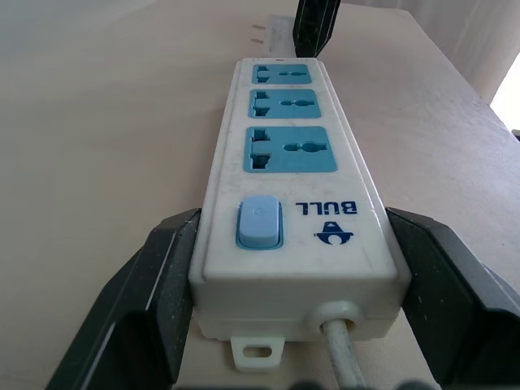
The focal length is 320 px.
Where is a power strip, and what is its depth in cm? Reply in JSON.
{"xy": [296, 252], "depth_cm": 8.2}
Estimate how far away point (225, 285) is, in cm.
7.7
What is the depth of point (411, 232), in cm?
8.2
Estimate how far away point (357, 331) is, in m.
0.089
